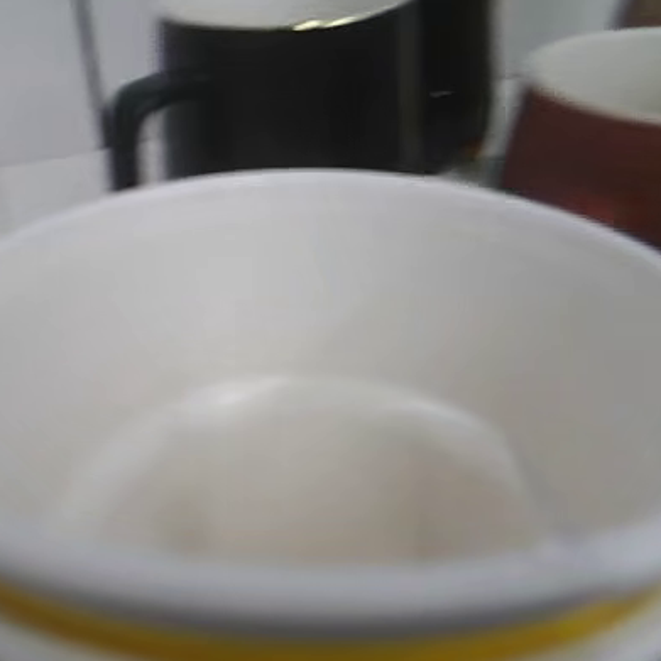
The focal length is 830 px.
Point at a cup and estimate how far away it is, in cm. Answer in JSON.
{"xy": [291, 71], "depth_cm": 23.7}
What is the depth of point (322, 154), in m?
0.251
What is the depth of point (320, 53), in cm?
23.7
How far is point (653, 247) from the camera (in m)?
0.168
